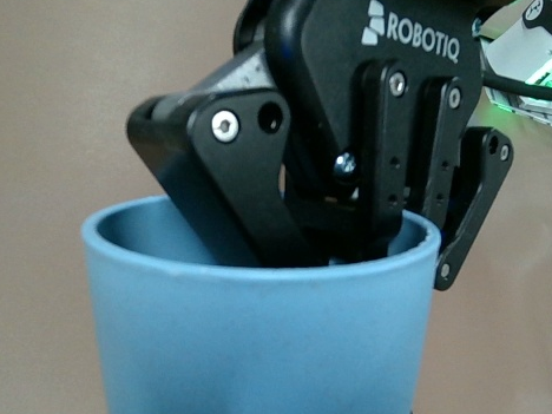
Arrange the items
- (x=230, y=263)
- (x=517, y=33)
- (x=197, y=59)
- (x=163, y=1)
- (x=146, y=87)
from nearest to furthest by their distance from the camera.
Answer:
(x=230, y=263), (x=146, y=87), (x=197, y=59), (x=163, y=1), (x=517, y=33)

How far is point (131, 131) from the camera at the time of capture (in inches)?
4.36

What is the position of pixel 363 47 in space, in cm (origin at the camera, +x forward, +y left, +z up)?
(11.7, -2.2, 4.0)

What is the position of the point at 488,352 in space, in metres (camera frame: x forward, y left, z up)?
(0.510, -0.249, -0.170)

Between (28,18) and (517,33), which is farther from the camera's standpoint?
(517,33)

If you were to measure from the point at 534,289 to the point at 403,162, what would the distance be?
571 millimetres

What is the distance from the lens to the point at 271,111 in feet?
0.33

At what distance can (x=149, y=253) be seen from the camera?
0.382 feet

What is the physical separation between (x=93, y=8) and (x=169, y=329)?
630mm

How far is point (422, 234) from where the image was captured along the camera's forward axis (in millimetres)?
106

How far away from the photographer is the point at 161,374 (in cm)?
8.3

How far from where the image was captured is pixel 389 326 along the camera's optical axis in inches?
3.40

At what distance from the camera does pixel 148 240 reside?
116mm

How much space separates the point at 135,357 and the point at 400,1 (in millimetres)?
109

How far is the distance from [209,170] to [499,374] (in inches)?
20.71

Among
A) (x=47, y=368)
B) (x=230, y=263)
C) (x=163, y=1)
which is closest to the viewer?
(x=230, y=263)

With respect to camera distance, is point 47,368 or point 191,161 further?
point 47,368

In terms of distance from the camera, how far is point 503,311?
54.8cm

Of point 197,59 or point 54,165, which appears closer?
point 54,165

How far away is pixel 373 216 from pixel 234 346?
0.187 ft

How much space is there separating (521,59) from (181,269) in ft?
3.06

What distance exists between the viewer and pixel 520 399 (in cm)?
48.8

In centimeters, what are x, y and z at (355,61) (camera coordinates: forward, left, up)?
(11.6, -2.0, 3.6)
